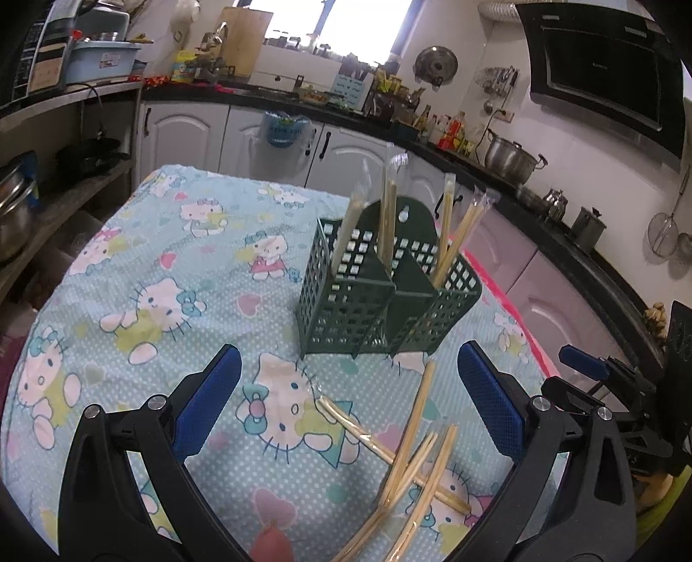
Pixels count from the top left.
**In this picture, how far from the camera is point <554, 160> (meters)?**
Roughly 0.904 meters.

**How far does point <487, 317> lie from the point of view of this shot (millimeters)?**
The depth is 435 millimeters.

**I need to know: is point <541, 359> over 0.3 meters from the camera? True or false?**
true

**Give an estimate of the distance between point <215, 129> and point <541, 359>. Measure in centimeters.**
Around 128.6 centimeters, point to point.

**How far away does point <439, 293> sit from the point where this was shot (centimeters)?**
24.3 centimeters from the camera.

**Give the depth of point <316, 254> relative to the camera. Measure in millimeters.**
Approximately 243 millimeters.

